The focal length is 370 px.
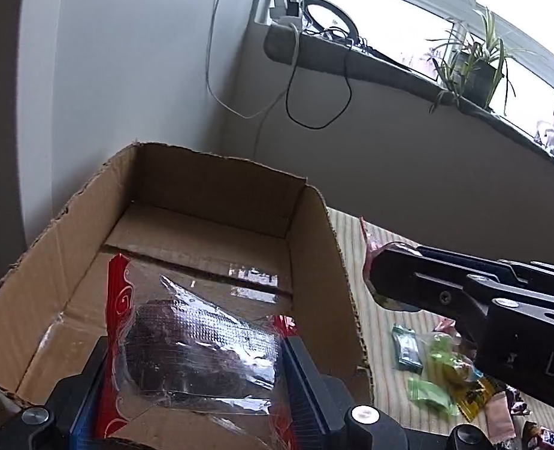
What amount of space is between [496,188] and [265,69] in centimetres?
58.4

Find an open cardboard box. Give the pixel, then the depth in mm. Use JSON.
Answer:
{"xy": [318, 235], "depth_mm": 276}

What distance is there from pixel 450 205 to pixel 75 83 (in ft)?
2.599

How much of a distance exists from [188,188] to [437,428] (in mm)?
278

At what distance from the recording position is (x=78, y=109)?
0.722 ft

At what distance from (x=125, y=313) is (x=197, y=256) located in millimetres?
188

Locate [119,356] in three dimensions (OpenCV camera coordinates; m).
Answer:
(-0.040, 0.034, 0.085)

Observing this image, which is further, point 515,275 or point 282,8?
point 282,8

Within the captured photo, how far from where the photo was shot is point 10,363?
0.128m

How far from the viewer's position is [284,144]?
30.60 inches

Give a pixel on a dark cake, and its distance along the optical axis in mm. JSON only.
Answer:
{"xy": [196, 349], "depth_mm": 91}

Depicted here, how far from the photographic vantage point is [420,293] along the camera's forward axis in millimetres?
114

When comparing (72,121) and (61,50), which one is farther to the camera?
(72,121)

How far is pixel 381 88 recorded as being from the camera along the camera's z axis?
71.0 centimetres

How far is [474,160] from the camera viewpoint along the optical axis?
740 mm

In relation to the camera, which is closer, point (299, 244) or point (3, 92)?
point (3, 92)

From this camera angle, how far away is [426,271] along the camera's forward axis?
0.401ft

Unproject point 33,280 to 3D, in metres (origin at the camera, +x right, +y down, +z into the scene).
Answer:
(-0.119, 0.026, 0.152)

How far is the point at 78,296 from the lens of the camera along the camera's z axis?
0.206 meters
